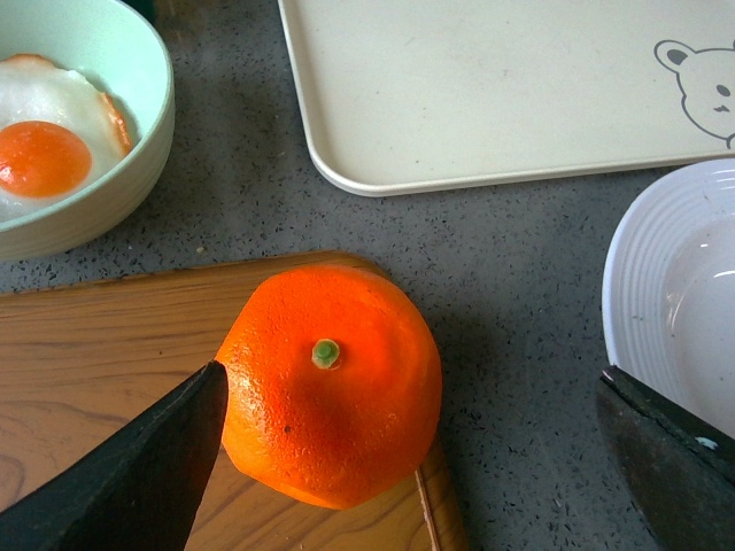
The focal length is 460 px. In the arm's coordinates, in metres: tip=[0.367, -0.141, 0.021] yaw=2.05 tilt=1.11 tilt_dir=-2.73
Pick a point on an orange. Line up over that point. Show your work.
Orange: at (327, 433)
Spot straight below the gripper: (385, 409)
Gap right in the image: about -0.015 m
Gap up in the image: about -0.007 m
Image right, in the arm's axes = (cos(yaw), sin(yaw)) = (cos(2.05), sin(2.05)) = (-0.461, 0.887)
Image up, in the arm's axes = (-sin(yaw), cos(yaw)) = (-0.887, -0.461)
Move = gap right * image right + gap up * image up = -0.015 * (-0.461, 0.887) + (-0.007) * (-0.887, -0.461) = (0.013, -0.010) m
New position = tip + move = (0.367, -0.141) + (0.013, -0.010) = (0.380, -0.151) m
Length of the move = sqrt(0.013^2 + (-0.010)^2) = 0.016 m
Already lined up (within 0.02 m)? 0.016 < 0.02, so yes
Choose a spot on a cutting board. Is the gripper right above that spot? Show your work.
Cutting board: at (93, 350)
Spot straight below the gripper: (385, 409)
Gap right in the image: about -0.100 m
Gap up in the image: about 0.032 m
Image right, in the arm's axes = (cos(yaw), sin(yaw)) = (cos(2.05), sin(2.05)) = (-0.461, 0.887)
Image up, in the arm's axes = (-sin(yaw), cos(yaw)) = (-0.887, -0.461)
Move = gap right * image right + gap up * image up = -0.100 * (-0.461, 0.887) + 0.032 * (-0.887, -0.461) = (0.018, -0.103) m
New position = tip + move = (0.367, -0.141) + (0.018, -0.103) = (0.385, -0.244) m
Length of the move = sqrt(0.018^2 + (-0.103)^2) = 0.105 m
Lined up (within 0.02 m)? 0.105 >= 0.02, so no
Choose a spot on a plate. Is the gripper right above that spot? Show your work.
Plate: at (670, 264)
Spot straight below the gripper: (385, 409)
Gap right in the image: about 0.135 m
Gap up in the image: about 0.081 m
Image right, in the arm's axes = (cos(yaw), sin(yaw)) = (cos(2.05), sin(2.05)) = (-0.461, 0.887)
Image up, in the arm's axes = (-sin(yaw), cos(yaw)) = (-0.887, -0.461)
Move = gap right * image right + gap up * image up = 0.135 * (-0.461, 0.887) + 0.081 * (-0.887, -0.461) = (-0.134, 0.082) m
New position = tip + move = (0.367, -0.141) + (-0.134, 0.082) = (0.233, -0.059) m
Length of the move = sqrt((-0.134)^2 + 0.082^2) = 0.157 m
Lined up (within 0.02 m)? 0.157 >= 0.02, so no
